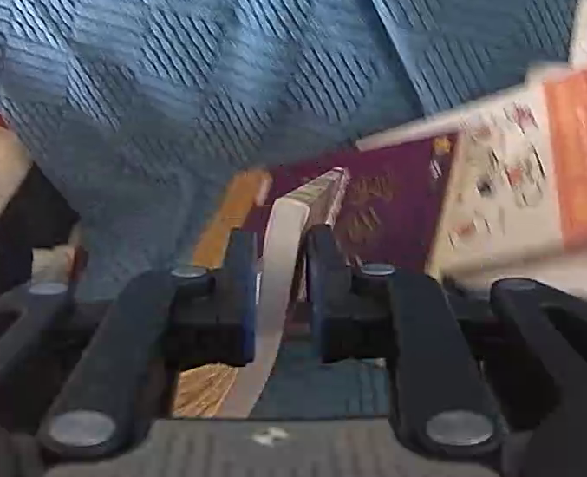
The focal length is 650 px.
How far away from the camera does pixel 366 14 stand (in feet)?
1.359

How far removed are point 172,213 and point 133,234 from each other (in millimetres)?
44

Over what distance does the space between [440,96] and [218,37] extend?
0.547 feet

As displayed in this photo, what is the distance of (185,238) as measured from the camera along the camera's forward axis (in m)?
0.514

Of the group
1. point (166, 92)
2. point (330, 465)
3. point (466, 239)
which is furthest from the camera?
point (166, 92)

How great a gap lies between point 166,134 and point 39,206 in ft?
0.495

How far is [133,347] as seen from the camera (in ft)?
0.252

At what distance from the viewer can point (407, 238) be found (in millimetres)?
377

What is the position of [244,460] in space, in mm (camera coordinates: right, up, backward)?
(-4, -21, -59)

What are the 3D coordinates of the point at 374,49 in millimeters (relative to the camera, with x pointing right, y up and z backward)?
(56, 129, -428)

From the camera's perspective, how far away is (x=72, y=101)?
20.06 inches

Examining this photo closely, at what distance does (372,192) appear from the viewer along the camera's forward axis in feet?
1.372

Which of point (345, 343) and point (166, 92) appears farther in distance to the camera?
point (166, 92)

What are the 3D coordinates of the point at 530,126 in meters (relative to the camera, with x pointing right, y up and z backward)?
(0.150, 0.066, -0.384)

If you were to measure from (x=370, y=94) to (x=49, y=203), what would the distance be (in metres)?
0.319

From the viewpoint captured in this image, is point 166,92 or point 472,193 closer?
point 472,193

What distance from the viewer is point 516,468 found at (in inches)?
2.28

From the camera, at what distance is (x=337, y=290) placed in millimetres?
103

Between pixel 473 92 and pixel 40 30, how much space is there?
34.1cm

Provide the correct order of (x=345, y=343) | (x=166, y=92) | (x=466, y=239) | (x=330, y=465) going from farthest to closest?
(x=166, y=92)
(x=466, y=239)
(x=345, y=343)
(x=330, y=465)

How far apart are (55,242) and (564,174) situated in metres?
0.435

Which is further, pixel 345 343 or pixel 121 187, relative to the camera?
pixel 121 187

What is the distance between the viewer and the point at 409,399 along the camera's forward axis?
0.068 meters
